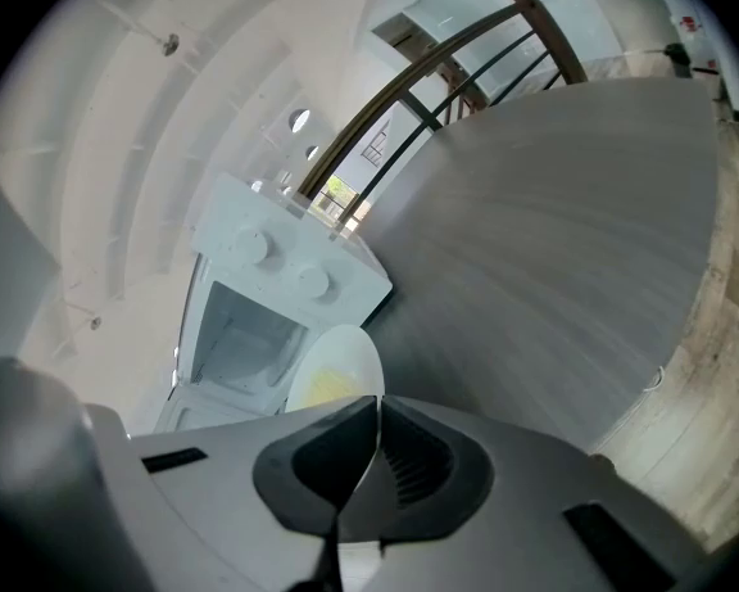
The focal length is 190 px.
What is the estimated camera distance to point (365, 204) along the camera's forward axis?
836 mm

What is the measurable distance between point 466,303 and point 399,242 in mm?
224

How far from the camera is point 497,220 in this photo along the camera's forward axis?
0.629 ft

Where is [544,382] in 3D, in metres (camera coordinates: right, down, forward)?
(0.113, 0.055, 0.091)

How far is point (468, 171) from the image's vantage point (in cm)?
29.1

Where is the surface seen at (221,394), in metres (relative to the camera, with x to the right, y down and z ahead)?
(-0.345, 0.224, 0.358)

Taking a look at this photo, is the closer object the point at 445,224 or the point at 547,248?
the point at 547,248

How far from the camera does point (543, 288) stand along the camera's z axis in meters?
0.120

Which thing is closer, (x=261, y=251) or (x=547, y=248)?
(x=547, y=248)

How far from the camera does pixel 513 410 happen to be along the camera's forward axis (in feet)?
0.321

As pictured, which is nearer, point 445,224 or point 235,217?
point 235,217

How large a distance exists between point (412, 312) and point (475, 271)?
0.088 meters

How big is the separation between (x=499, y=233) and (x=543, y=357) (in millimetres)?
140

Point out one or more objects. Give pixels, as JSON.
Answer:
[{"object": "plate", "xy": [345, 352]}]

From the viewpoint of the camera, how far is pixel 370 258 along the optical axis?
30.1 centimetres

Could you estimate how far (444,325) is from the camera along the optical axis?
184mm

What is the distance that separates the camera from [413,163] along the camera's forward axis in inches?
23.75

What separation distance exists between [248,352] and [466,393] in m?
0.587
